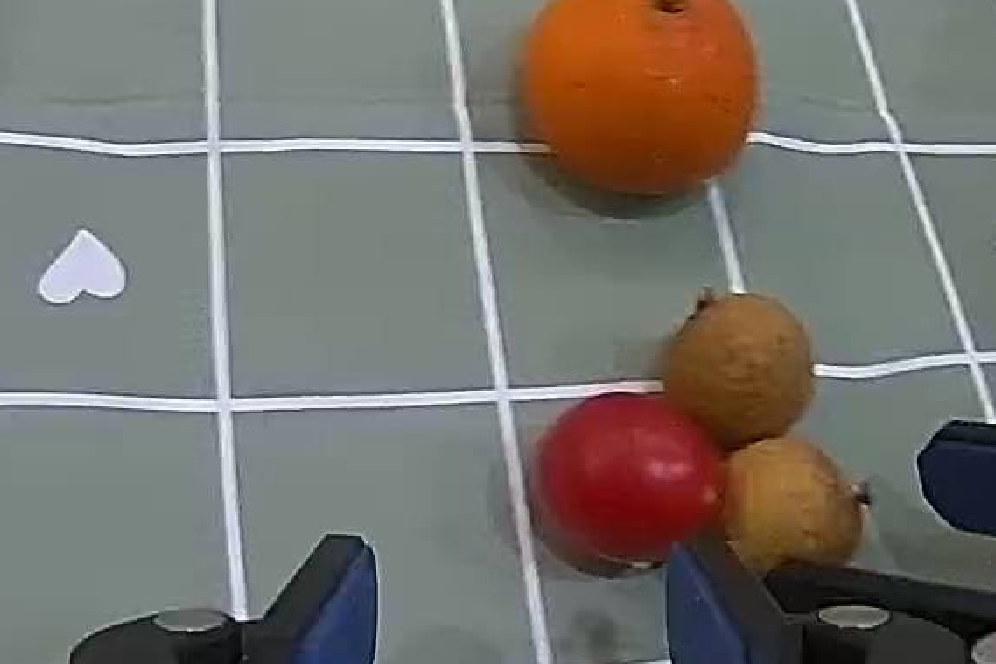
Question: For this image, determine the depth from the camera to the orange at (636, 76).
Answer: 8.9 inches.

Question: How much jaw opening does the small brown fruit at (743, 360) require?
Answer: 1.0 inches.

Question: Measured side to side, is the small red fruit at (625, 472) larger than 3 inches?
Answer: No.

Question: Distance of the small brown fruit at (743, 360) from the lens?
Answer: 8.3 inches.

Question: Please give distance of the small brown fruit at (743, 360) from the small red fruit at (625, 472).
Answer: 1.1 inches.

